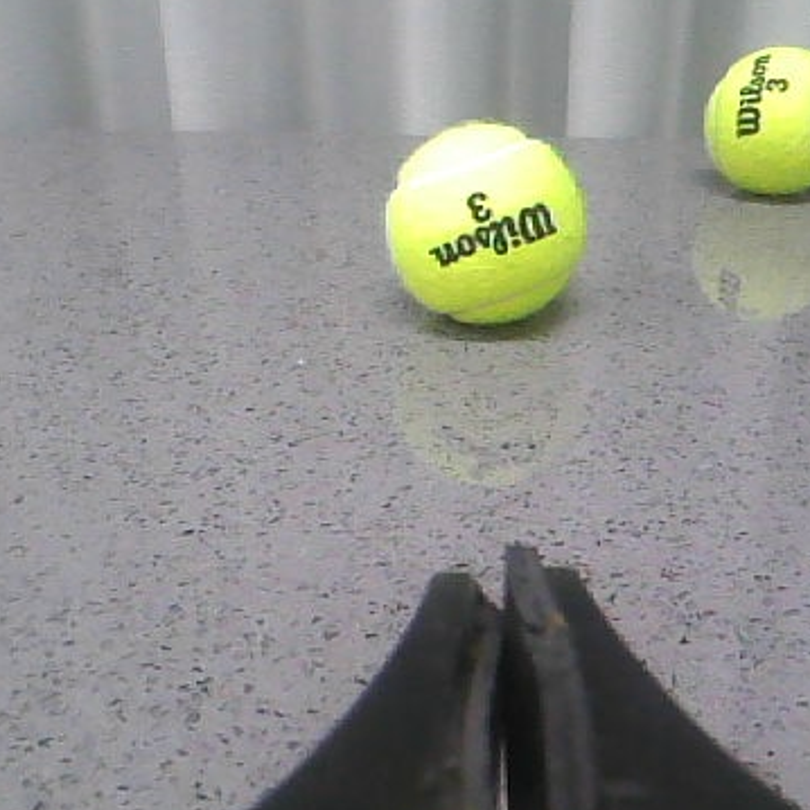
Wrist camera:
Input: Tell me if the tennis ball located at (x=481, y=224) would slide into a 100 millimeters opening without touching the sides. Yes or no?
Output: Yes.
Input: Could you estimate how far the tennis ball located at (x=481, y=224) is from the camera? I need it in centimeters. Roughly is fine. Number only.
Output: 35
